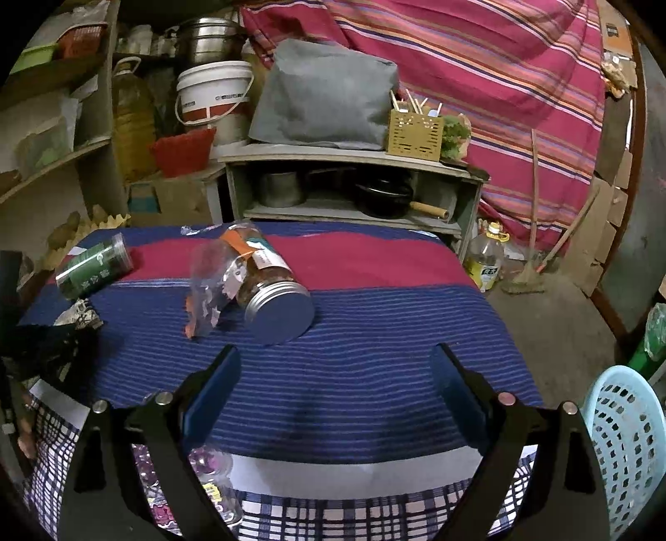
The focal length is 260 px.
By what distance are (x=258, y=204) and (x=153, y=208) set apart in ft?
1.150

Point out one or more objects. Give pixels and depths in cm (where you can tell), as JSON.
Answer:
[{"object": "crinkly clear bag", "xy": [212, 283]}, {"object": "bench", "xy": [374, 399], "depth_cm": 16.7}, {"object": "metal lid", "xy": [270, 287], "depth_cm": 18.8}, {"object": "light blue basket", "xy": [628, 441]}]

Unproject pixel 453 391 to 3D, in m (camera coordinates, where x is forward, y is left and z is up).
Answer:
(0.083, -0.046, -0.045)

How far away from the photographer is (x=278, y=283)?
0.192 m

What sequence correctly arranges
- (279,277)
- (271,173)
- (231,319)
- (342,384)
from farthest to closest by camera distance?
1. (271,173)
2. (231,319)
3. (279,277)
4. (342,384)

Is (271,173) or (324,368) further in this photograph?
(271,173)

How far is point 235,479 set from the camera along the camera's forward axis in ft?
0.373

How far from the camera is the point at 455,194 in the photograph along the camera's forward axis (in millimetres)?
671

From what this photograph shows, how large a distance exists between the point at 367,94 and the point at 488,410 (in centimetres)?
73.3

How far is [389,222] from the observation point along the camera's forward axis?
0.741 metres

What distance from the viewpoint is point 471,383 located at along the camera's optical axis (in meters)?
0.076

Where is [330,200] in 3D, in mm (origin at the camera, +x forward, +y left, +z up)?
(847, 13, 247)

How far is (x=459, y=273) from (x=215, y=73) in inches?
35.76

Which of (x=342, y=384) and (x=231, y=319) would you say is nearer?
(x=342, y=384)

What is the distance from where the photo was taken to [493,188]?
97.8cm

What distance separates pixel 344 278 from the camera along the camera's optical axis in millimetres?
272

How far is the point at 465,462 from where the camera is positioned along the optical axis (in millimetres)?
119

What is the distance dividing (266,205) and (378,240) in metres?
0.579
